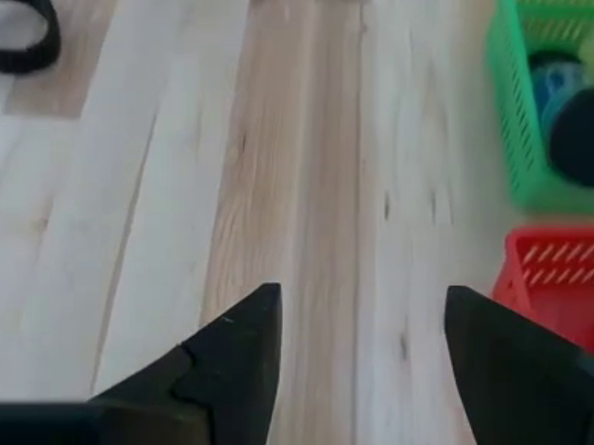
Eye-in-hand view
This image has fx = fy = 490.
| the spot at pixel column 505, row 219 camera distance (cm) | 27.4 |
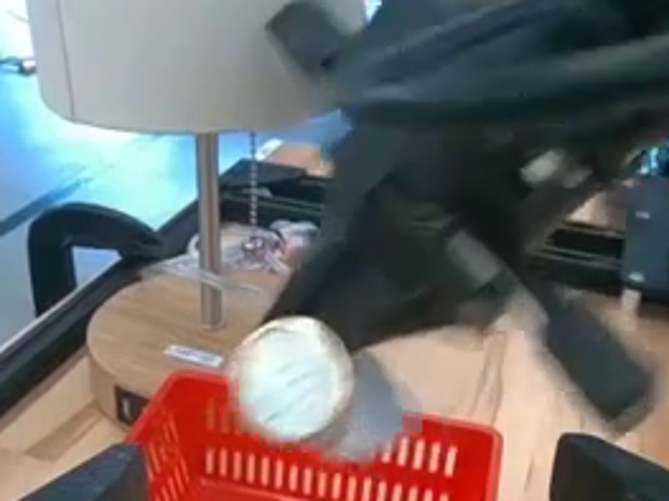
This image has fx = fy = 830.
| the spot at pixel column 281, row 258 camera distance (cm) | 55.4 |
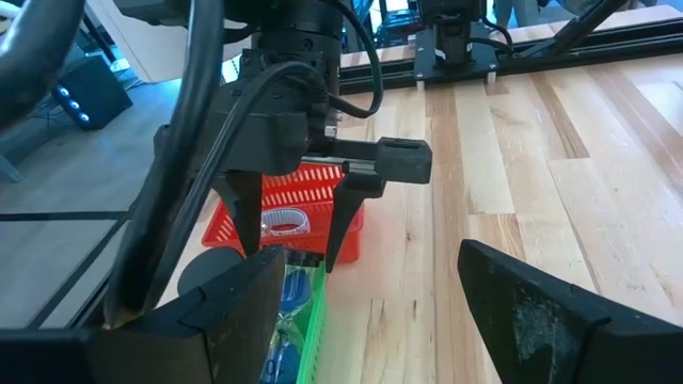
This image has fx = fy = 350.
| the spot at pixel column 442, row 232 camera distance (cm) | 33.9 |
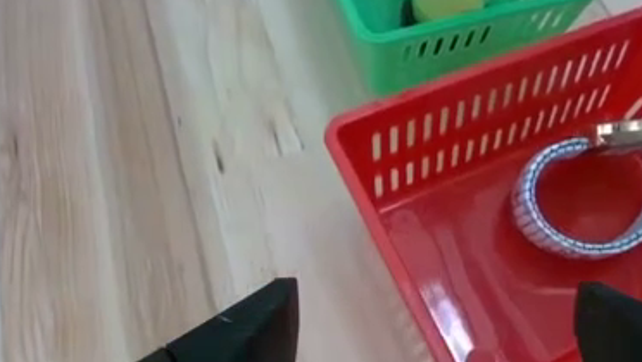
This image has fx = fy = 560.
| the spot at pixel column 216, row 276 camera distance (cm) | 22.9 |
